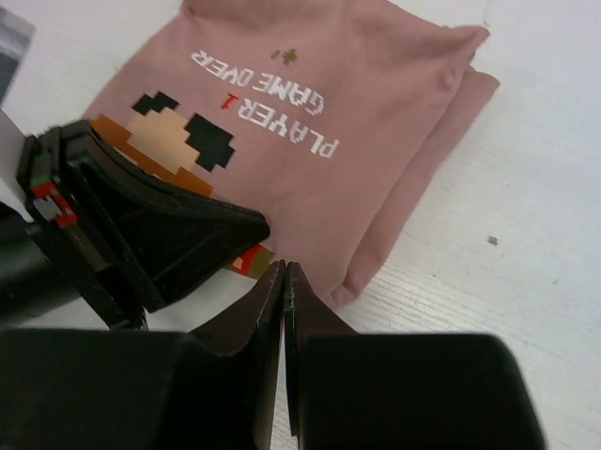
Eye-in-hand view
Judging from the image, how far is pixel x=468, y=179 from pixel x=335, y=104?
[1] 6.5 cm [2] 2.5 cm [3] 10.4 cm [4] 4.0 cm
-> 3
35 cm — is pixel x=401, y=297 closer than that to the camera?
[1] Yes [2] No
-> 1
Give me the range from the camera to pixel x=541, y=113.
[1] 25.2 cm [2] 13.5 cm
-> 1
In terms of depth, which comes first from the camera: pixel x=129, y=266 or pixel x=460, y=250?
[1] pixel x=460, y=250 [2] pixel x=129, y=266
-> 2
